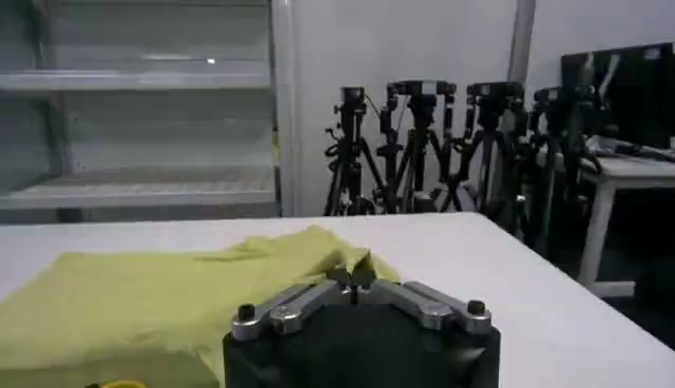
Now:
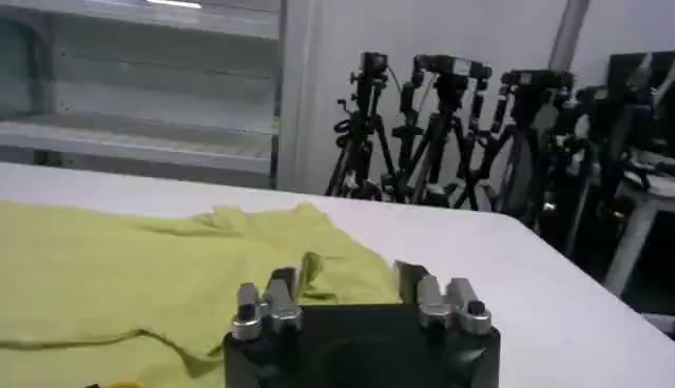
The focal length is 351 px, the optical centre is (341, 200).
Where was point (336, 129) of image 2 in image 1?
[327, 153]
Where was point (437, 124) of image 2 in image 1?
[414, 140]
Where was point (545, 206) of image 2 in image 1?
[518, 198]
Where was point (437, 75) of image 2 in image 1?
[408, 97]
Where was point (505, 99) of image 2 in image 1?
[473, 108]
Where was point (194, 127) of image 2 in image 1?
[199, 168]
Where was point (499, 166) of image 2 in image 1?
[475, 167]
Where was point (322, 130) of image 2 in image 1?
[314, 157]
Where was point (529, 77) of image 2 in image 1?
[488, 89]
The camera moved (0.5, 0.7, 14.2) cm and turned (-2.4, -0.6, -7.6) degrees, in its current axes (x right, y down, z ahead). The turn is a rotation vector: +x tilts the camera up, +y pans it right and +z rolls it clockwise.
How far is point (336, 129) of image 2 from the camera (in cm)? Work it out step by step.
Match in image 1: (327, 153)
Lens distortion: small
Without the rotation = (327, 153) rotated by (2.4, 0.6, 7.6) degrees = (338, 137)
Shift in y = 137 − 129 = 8 px, too small to triangulate
Estimated depth ≈ 125.3 cm
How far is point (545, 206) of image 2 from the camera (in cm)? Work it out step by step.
Match in image 1: (518, 198)
Lens distortion: small
Without the rotation = (518, 198) rotated by (2.4, 0.6, 7.6) degrees = (522, 207)
Shift in x = 522 − 545 = -23 px
Pixels from centre = 522 − 341 = 181 px
Depth = (focal length × move right − pixels from centre × move ahead) / shift = (351 × 0.5 − 181 × 14.2) / (-23) = (175.5 − 2570.2) / (-23) = -2394.7 / (-23) = 104.1 cm
